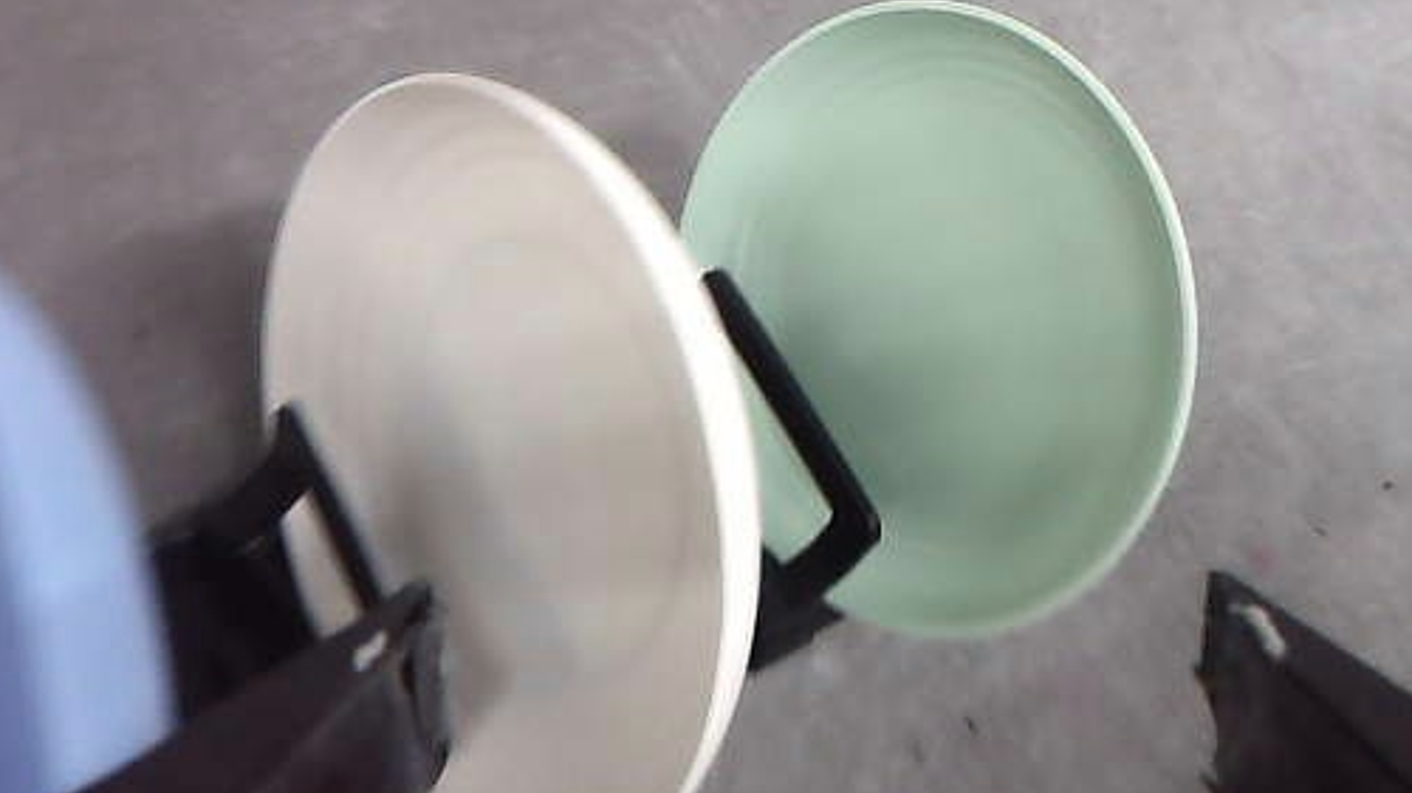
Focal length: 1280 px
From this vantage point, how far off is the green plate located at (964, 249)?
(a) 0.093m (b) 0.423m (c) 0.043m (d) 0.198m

b

